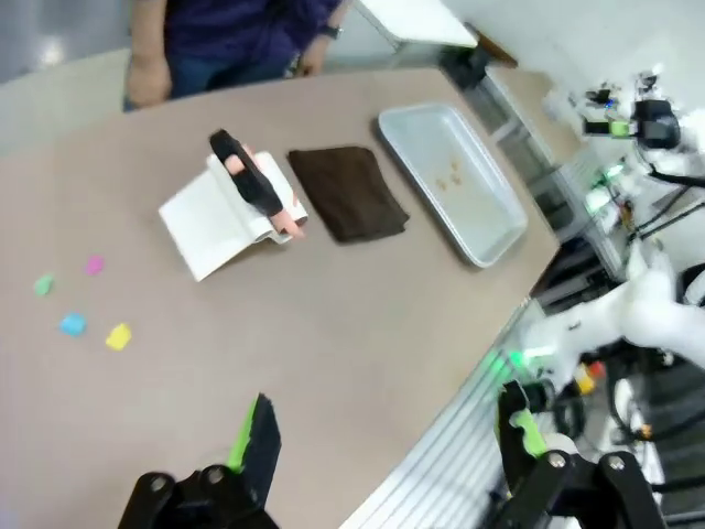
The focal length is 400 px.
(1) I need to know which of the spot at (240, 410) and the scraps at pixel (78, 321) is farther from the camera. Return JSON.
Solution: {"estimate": "spot at (240, 410)"}
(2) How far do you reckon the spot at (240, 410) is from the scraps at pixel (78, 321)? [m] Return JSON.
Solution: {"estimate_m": 0.202}
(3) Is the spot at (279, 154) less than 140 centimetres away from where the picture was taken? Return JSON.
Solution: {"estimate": true}
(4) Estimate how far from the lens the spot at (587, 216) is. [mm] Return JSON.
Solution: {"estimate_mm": 1733}
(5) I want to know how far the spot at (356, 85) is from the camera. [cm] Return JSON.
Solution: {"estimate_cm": 76.5}
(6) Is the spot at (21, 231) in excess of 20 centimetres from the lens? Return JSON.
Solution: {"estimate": true}
